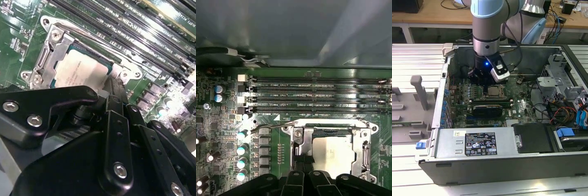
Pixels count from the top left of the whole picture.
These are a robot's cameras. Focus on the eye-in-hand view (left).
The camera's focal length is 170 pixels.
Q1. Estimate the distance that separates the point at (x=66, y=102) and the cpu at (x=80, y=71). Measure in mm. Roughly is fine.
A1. 68 millimeters

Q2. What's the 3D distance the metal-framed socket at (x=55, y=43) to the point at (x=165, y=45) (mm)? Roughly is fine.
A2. 98 millimeters

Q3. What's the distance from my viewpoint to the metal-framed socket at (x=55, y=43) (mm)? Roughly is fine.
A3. 146 millimeters

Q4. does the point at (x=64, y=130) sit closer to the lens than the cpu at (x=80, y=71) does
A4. Yes

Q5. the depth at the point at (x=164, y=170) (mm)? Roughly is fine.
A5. 72 millimeters

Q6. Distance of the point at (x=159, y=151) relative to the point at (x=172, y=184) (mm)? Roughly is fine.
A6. 20 millimeters

